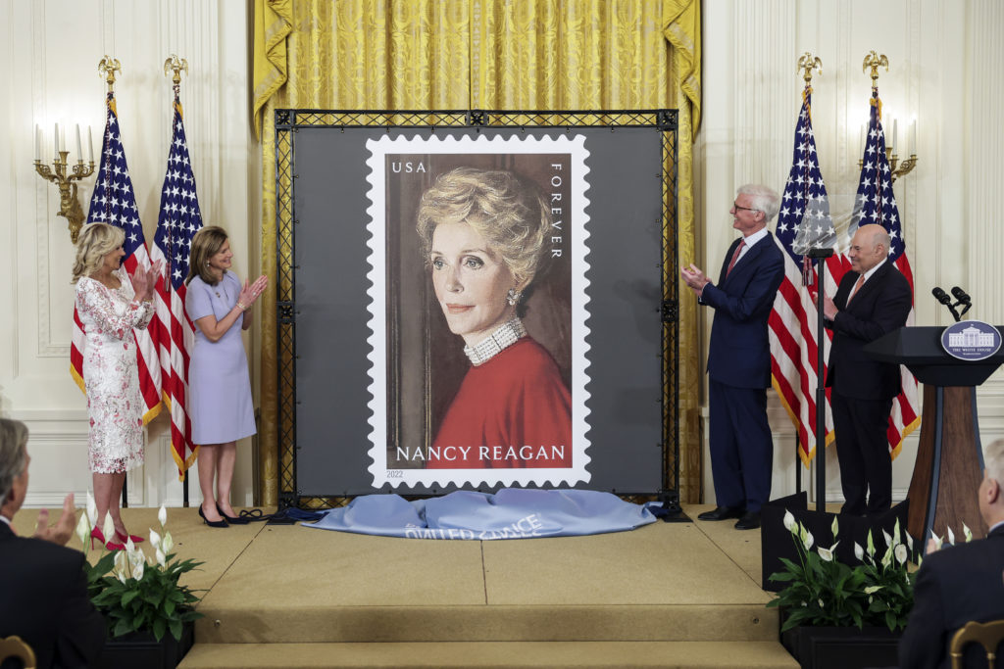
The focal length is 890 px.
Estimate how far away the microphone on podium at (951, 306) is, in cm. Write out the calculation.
Opposite edges: (933, 288), (960, 320)
Actual span ≈ 24.0 cm
Apparent span = √((960 - 933)² + (320 - 288)²) = 42 px
Distance from the camera = focal length · actual span / apparent span = 890 · 24.0 / 42 = 508.6 cm
